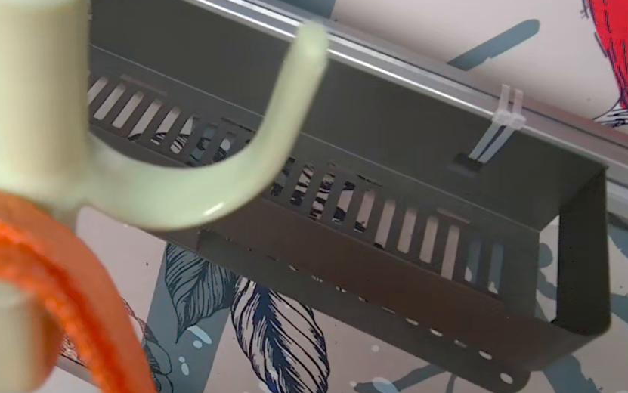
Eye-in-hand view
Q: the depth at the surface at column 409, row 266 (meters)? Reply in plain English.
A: The distance between the lens and the surface at column 409, row 266 is 0.253 m.
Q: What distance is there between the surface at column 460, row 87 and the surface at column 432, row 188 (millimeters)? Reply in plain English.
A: The direct distance between the surface at column 460, row 87 and the surface at column 432, row 188 works out to 62 mm.
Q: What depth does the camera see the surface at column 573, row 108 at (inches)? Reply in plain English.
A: The surface at column 573, row 108 has a depth from the camera of 15.5 in.
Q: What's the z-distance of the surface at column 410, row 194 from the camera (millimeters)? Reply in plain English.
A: The surface at column 410, row 194 has a depth from the camera of 366 mm.
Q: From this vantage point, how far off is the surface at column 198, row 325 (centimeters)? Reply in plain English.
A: The distance from the camera to the surface at column 198, row 325 is 52.7 cm.
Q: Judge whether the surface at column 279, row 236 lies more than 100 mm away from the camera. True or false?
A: true
